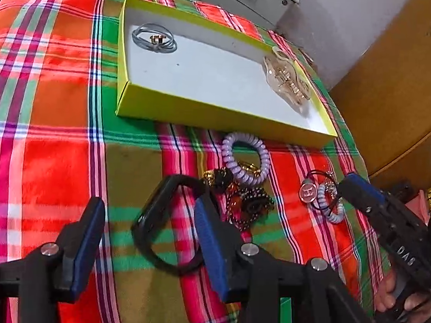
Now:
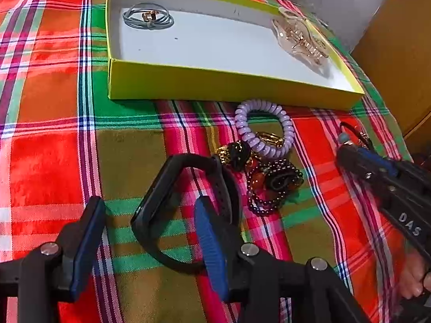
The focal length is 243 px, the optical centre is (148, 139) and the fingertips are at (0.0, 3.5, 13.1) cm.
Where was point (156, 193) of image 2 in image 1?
[157, 205]
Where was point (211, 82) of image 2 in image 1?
[206, 113]
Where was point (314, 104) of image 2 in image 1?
[290, 141]
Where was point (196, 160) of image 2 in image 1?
[189, 180]
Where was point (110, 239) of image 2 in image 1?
[111, 241]
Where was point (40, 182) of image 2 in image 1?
[53, 185]
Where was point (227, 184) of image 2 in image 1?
[214, 203]
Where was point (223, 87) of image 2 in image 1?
[215, 119]
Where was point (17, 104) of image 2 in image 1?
[30, 106]
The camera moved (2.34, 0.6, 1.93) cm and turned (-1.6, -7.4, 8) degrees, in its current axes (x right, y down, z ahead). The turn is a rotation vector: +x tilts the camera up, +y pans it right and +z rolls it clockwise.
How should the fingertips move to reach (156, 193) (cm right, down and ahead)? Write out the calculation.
Match in image 1: (157, 205)
Lens distortion: small
With the camera's turn undone = (157, 205) rotated by (1.6, 7.4, -8) degrees = (197, 195)
Parallax in x = 197 - 156 = 41 px
Pixels from centre = 197 - 148 = 49 px
Depth = (focal length · move right - pixels from centre · move ahead) / parallax = (243 · 2.34 - 49 · 1.93) / 41 = (568.62 - 94.57) / 41 = 474.05 / 41 = 11.6 cm
Right of the camera = (x - centre x) · depth / focal length = (156 - 148) · 11.6 / 243 = 0.4 cm
Down from the camera = (y - centre y) · depth / focal length = (193 - 139) · 11.6 / 243 = 2.6 cm
From the fingertips = (right, down, depth) - fingertips = (0.4, 2.6, 11.6) - (0.0, 3.5, 13.1) = (0.4, -0.9, -1.5) cm
Would closing now pinch that exact spot? maybe
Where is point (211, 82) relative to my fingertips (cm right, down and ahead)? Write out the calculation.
Match in image 1: (206, 113)
Lens distortion: small
With the camera's turn undone = (206, 113) rotated by (1.6, 7.4, -8) degrees = (236, 95)
Parallax in x = 236 - 211 = 25 px
Pixels from centre = 236 - 148 = 88 px
Depth = (focal length · move right - pixels from centre · move ahead) / parallax = (243 · 2.34 - 88 · 1.93) / 25 = (568.62 - 169.84) / 25 = 398.78 / 25 = 16.0 cm
Right of the camera ≈ 4.3 cm
Down from the camera ≈ -4.0 cm
From the fingertips = (right, down, depth) - fingertips = (4.3, -4.0, 16.0) - (0.0, 3.5, 13.1) = (4.3, -7.5, 2.9) cm
Would closing now pinch that exact spot? no
